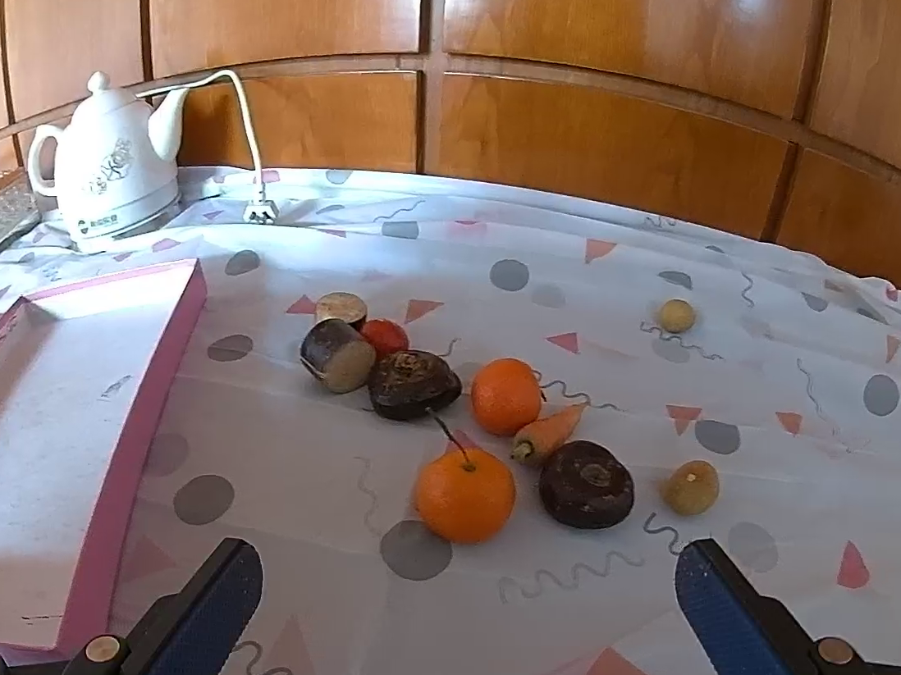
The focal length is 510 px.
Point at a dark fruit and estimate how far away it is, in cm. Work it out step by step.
Pixel: (585, 487)
Opposite edges: (551, 455), (618, 522)
Size in the image = √((618 − 551)² + (522 − 455)²) = 95 px
True size ≈ 4.2 cm
Depth = focal length × true size / size in the image = 510 × 4.2 / 95 = 22.5 cm
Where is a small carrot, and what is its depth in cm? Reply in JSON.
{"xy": [544, 435], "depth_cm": 22.9}
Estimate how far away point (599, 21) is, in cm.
36.5
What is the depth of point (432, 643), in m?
0.164
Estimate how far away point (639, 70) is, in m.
0.389
